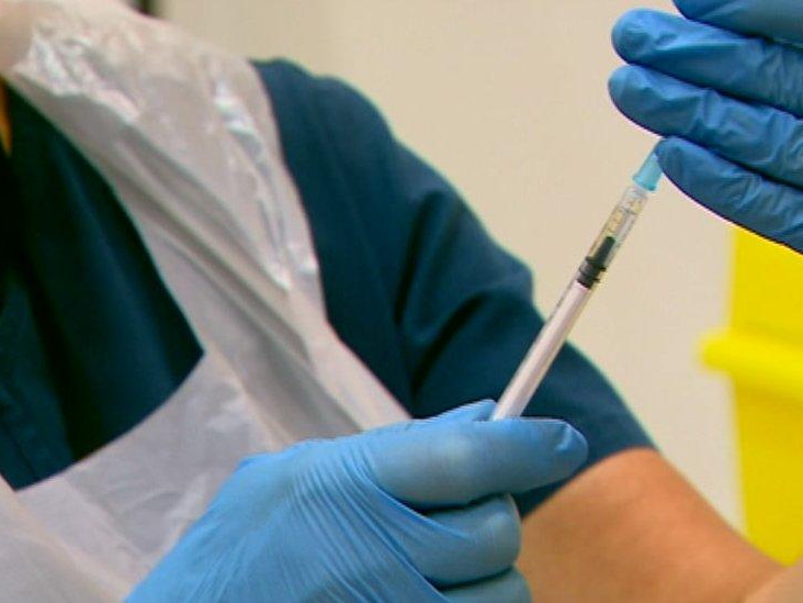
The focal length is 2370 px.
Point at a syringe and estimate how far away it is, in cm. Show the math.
Location: (577, 292)
Opposite edges: (502, 417), (654, 154)
Size in pixels = √((654 − 502)² + (417 − 154)²) = 304 px
Physical size ≈ 8.0 cm
Depth = focal length × physical size / size in pixels = 2370 × 8.0 / 304 = 62.4 cm
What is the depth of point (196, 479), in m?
0.727
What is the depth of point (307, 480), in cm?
61.9
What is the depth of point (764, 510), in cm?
83.8
